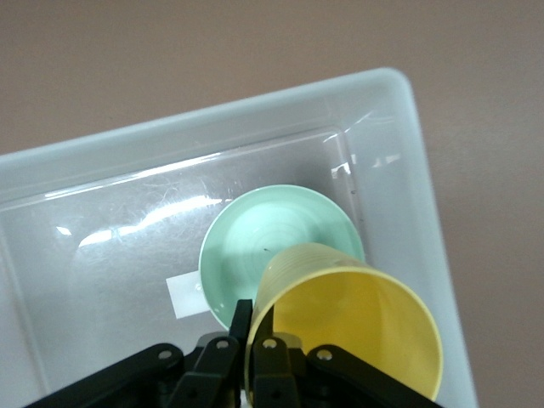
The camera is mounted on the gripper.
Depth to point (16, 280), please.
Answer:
268 mm.
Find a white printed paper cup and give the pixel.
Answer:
Not in the image.
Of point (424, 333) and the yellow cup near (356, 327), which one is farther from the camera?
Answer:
The yellow cup near (356, 327).
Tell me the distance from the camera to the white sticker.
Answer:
280 mm.
